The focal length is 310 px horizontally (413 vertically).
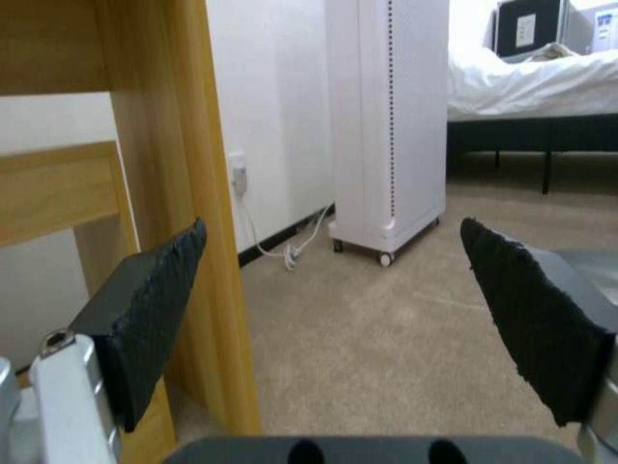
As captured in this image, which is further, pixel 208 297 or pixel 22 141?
pixel 22 141

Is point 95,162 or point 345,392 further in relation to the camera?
point 345,392

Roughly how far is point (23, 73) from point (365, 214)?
1.014 m

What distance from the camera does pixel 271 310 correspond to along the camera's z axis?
42.51 inches

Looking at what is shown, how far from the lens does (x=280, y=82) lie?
58.54 inches

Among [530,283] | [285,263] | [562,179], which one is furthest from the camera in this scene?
[562,179]

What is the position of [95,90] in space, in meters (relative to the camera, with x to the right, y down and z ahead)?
(-0.460, -0.229, 0.660)

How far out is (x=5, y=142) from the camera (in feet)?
2.602

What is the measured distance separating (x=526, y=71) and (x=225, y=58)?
66.46 inches

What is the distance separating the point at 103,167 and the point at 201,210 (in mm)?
169

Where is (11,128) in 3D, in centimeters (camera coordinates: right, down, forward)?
(-77.3, -20.3, 79.9)

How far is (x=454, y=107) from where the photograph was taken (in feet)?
6.927

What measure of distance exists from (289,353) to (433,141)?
2.949ft

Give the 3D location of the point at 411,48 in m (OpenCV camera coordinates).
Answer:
(0.353, -0.483, 1.083)

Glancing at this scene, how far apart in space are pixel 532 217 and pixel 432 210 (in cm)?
53.8

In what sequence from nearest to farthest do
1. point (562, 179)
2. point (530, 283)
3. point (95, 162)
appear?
point (530, 283)
point (95, 162)
point (562, 179)

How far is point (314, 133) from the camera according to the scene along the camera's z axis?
1.702 metres

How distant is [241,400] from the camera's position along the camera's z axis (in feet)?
2.024

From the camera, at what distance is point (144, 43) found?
1.771ft

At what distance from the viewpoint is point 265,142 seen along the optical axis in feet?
4.778

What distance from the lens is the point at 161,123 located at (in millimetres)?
564

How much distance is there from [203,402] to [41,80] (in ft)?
1.965

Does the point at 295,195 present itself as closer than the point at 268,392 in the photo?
No
